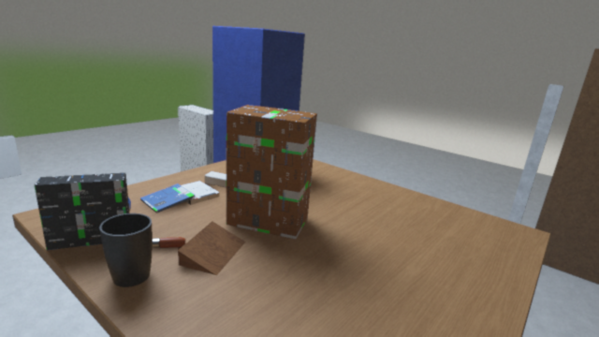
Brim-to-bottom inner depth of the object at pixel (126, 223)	9 centimeters
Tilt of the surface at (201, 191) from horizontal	1 degree
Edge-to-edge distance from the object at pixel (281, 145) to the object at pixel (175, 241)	10 centimeters
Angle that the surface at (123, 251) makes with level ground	87 degrees
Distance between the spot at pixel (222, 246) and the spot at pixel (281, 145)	20 centimeters
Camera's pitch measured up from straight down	70 degrees
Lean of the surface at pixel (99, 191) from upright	0 degrees
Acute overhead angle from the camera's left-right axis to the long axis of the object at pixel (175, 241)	12 degrees
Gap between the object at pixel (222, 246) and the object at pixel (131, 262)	4 centimeters
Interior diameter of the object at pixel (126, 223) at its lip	6 centimeters
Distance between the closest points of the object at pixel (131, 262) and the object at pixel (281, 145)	17 centimeters
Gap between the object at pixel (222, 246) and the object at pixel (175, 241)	2 centimeters
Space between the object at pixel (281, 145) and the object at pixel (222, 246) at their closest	4 centimeters
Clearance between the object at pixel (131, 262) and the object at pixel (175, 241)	4 centimeters
